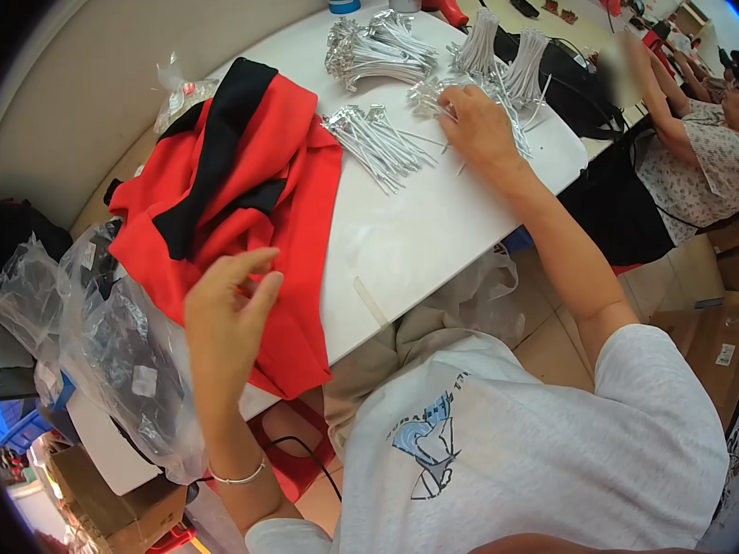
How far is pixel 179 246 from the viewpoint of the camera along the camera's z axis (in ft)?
0.825

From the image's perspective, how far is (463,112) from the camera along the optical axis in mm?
251

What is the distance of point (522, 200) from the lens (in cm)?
26.5

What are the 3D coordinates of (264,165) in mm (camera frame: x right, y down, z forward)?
(-116, -121, 279)

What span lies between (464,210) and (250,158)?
0.822 ft

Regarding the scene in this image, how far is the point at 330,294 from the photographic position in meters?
0.318

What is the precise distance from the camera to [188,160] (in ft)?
0.995

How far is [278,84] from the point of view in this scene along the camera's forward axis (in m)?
0.267

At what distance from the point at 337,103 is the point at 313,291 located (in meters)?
0.264

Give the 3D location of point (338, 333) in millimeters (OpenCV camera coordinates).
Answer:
(-35, 63, 314)

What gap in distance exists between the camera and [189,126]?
1.052 feet

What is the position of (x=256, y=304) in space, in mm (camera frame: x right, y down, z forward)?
(-90, 21, 215)

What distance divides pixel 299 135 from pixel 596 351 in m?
0.416

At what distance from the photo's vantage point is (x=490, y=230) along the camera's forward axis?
1.016 ft

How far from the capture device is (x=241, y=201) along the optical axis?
0.287 metres

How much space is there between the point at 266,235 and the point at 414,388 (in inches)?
11.70
